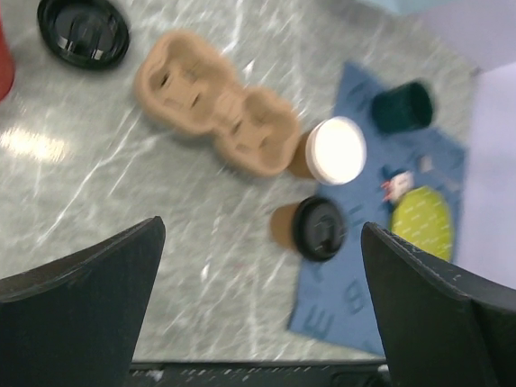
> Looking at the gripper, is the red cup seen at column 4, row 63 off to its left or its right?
Left, as far as I can tell.
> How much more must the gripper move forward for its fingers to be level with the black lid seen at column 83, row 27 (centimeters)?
Roughly 30.2 centimeters ahead of the tips.
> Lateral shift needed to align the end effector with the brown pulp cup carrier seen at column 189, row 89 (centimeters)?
10.7 centimeters left to line up with the brown pulp cup carrier seen at column 189, row 89.
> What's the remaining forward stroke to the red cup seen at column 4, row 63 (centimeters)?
20.6 centimeters more.
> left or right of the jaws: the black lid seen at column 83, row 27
It's left for the black lid seen at column 83, row 27.
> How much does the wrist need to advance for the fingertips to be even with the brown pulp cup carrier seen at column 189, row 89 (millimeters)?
Something like 297 millimeters.
